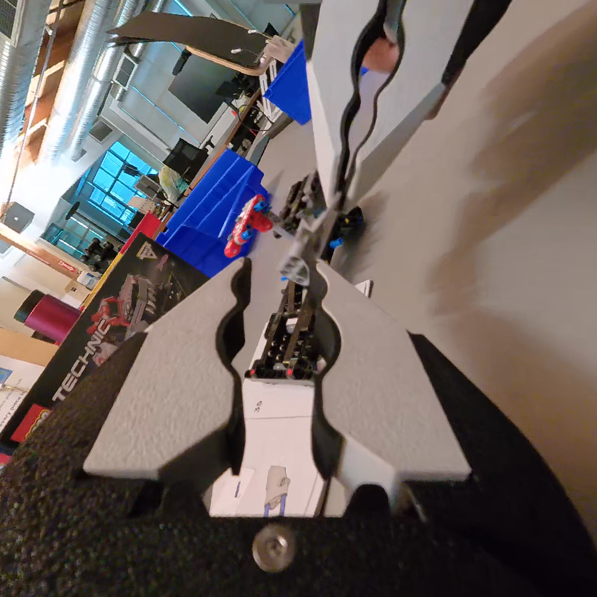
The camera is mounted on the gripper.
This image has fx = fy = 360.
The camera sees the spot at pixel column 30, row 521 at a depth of 2.1 inches.
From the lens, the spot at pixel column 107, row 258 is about 93.3 inches away.
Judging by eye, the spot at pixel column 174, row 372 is 3.2 inches from the camera.
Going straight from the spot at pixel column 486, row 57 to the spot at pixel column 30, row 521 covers 16.0 inches.
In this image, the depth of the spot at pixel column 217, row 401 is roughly 3.0 inches.
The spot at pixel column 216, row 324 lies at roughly 3.8 inches from the camera.
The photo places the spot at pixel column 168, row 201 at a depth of 185.7 inches.
